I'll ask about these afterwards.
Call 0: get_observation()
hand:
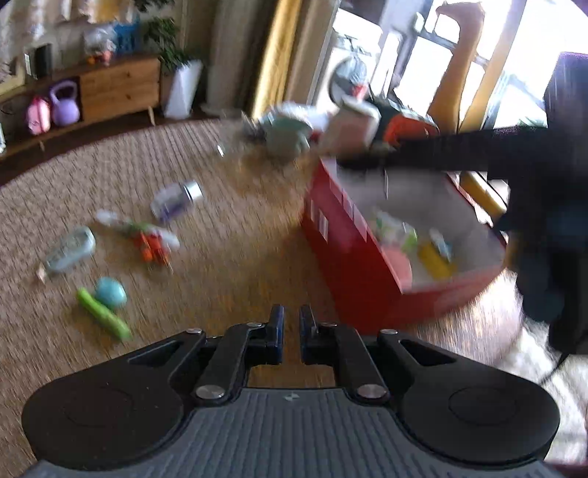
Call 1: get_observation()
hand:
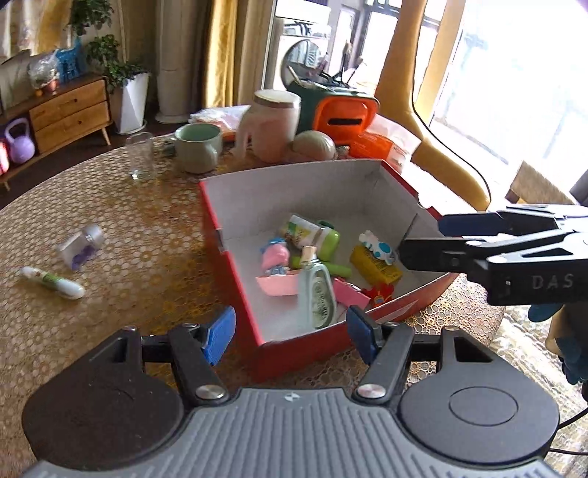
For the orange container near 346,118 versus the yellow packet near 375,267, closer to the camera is the yellow packet.
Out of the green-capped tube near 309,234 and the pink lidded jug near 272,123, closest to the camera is the green-capped tube.
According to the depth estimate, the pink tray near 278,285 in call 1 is thirty-one centimetres from the camera.
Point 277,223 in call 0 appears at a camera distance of forty-one centimetres.
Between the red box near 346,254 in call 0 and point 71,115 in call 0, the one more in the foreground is the red box near 346,254 in call 0.
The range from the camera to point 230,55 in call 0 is one hundred forty-five centimetres.
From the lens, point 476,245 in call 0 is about thirty-nine centimetres away.
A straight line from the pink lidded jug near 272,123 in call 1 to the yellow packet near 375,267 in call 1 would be thirty-one centimetres long.
